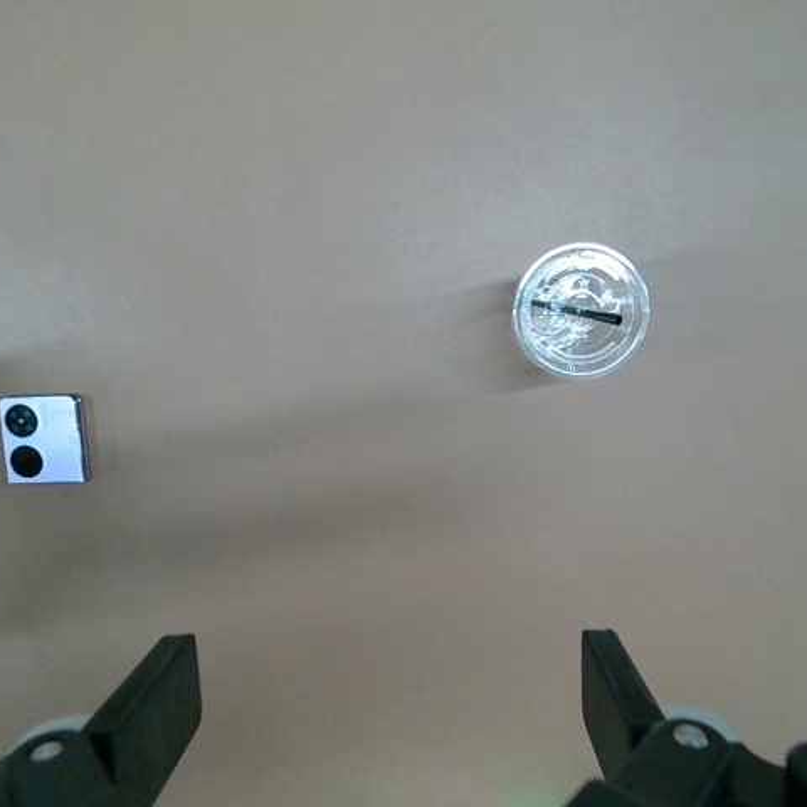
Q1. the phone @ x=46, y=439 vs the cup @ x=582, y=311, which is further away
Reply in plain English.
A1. Between the phone @ x=46, y=439 and the cup @ x=582, y=311, the more distant from the lens is the phone.

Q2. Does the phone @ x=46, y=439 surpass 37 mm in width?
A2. Yep

